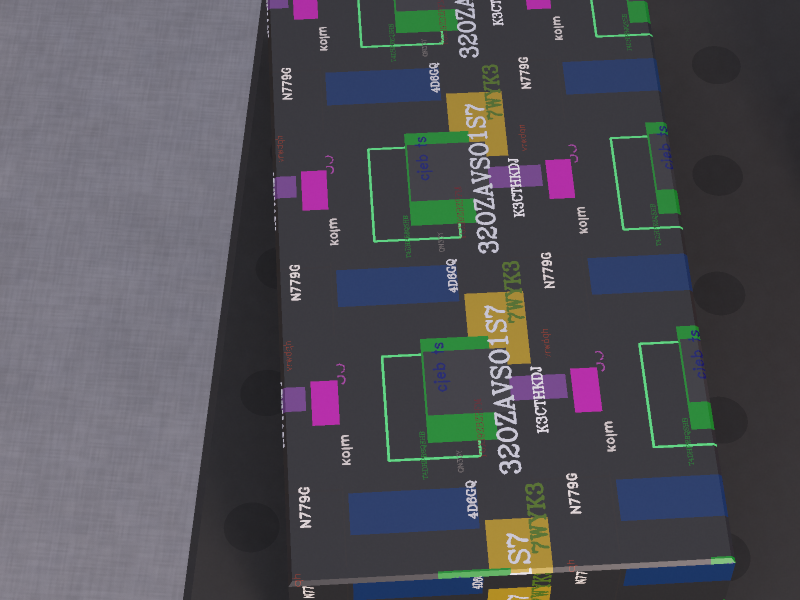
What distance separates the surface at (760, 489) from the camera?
About 0.499 meters
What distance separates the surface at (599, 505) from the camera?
About 0.451 meters
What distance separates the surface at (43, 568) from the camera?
About 1.355 meters
